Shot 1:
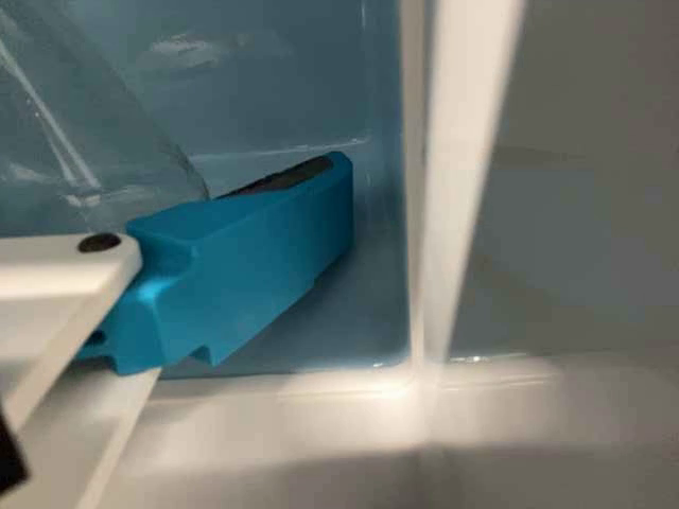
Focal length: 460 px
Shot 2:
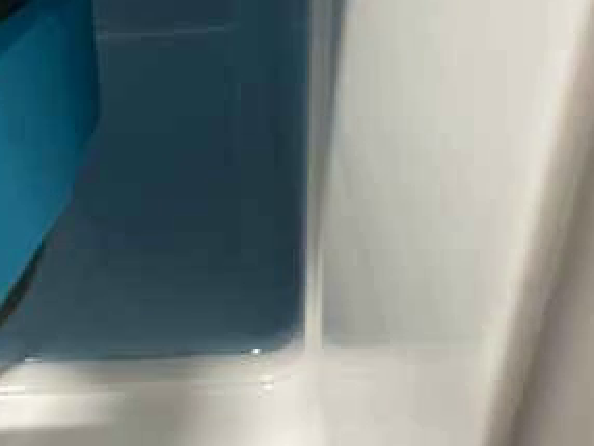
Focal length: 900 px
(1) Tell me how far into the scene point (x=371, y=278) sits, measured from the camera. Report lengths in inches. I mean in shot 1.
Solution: 6.0 inches
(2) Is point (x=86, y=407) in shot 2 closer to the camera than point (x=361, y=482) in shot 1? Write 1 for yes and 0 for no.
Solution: 0
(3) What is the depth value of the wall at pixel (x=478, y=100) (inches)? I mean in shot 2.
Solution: 2.8 inches
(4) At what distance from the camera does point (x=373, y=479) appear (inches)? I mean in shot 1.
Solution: 4.5 inches
